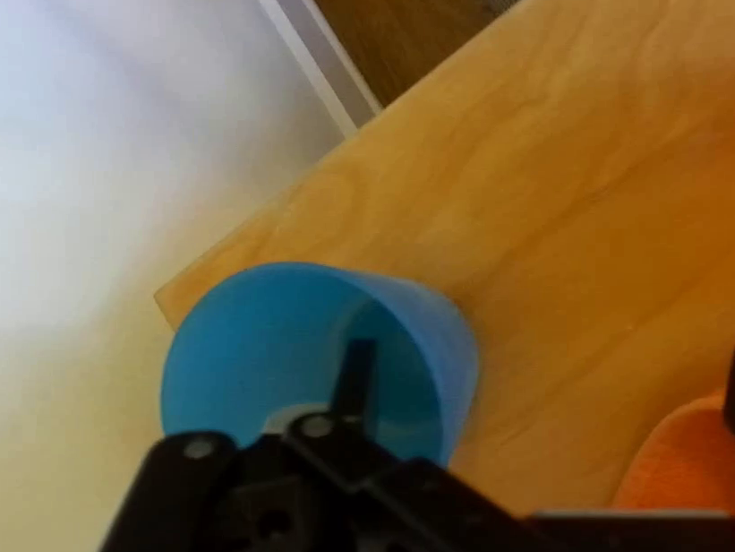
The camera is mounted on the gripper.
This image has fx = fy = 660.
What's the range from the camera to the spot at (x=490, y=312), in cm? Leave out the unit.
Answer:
22.4
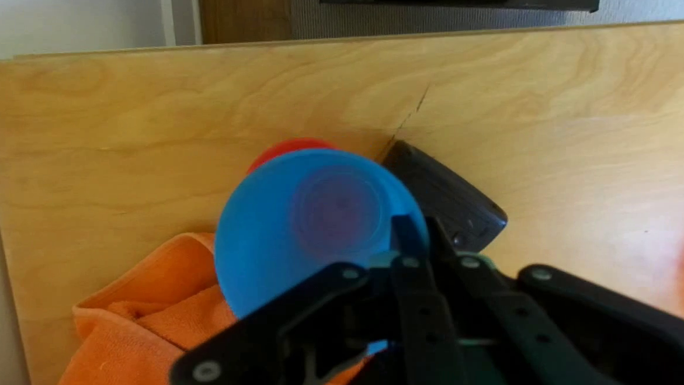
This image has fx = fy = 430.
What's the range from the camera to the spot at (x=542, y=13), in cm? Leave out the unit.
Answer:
102.3
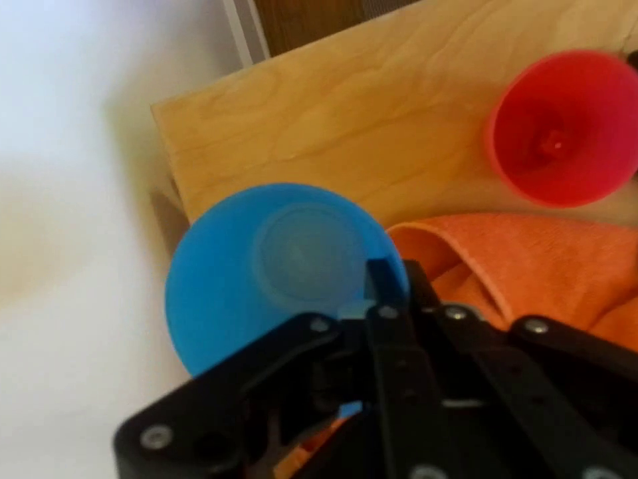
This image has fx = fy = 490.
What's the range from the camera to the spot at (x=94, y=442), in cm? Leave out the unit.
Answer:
32.5
